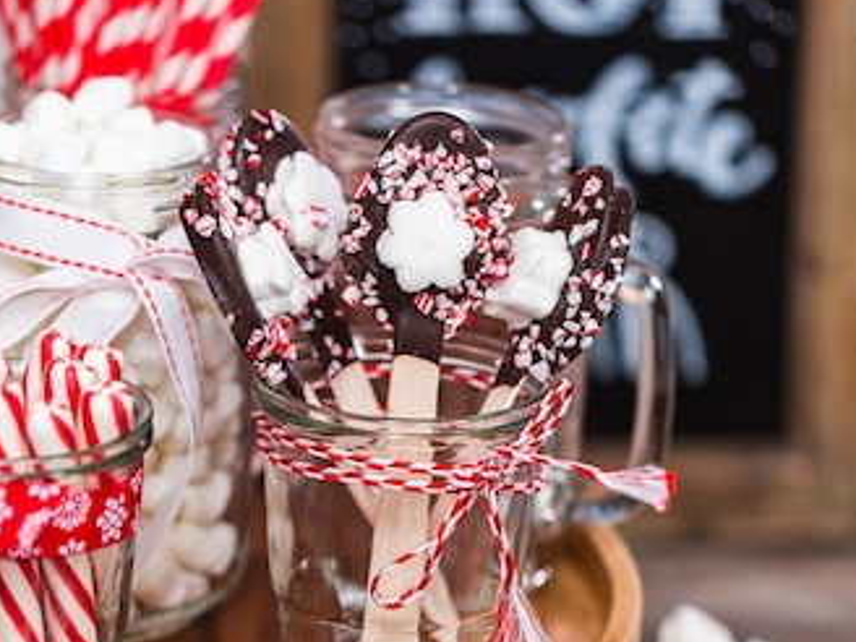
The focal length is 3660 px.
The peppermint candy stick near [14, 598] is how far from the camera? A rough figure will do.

895 mm

